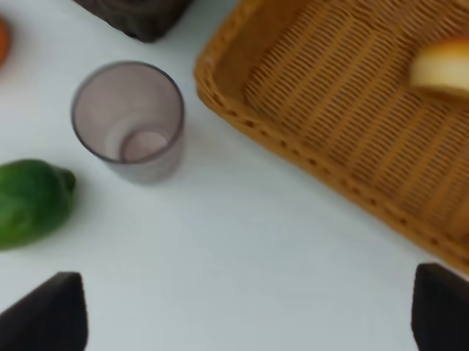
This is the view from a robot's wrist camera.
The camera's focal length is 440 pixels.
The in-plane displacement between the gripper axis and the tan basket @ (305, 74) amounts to 6.1 centimeters to the right and 0.8 centimeters up.
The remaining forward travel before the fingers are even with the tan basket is 30.8 centimeters.
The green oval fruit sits 23.2 centimeters from the gripper's fingertips.
